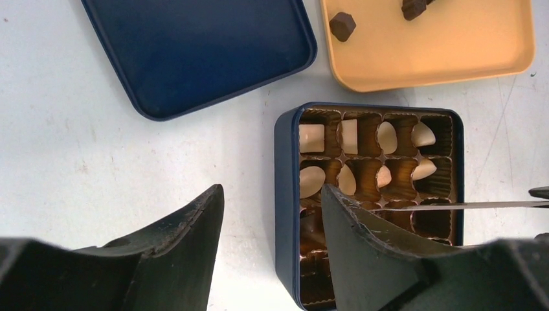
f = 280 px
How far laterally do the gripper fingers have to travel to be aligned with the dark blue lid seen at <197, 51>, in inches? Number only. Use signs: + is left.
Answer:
2.8
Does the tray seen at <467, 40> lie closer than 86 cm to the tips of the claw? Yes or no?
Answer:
Yes
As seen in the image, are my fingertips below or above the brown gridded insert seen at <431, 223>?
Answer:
Above
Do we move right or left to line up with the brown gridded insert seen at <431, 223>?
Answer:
right
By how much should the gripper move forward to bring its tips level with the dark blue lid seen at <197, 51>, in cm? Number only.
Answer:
16.0
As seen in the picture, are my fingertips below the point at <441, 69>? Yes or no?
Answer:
Yes
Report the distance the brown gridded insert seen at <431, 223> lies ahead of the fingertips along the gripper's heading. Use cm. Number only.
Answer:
5.3
